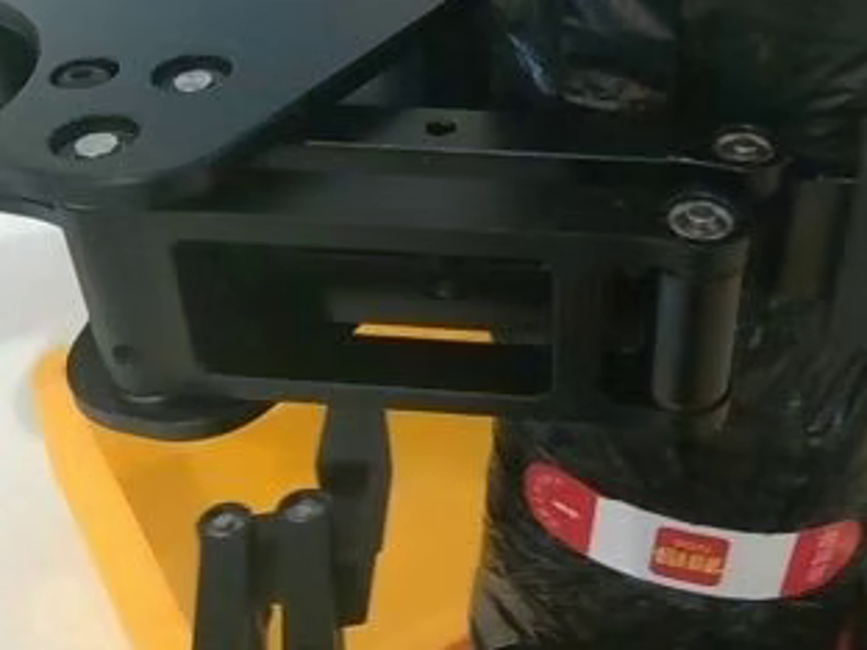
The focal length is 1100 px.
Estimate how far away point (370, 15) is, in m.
0.091
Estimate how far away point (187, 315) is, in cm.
7.9
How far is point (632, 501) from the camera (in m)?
0.113
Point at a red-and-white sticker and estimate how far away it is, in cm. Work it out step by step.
Location: (709, 559)
Edge pixels: (531, 512), (840, 570)
Span in pixels = √((840 − 531)² + (570 − 512)²) = 314 px
Real span ≈ 3.6 cm
Depth = focal length × real span / span in pixels = 1100 × 3.6 / 314 = 12.6 cm
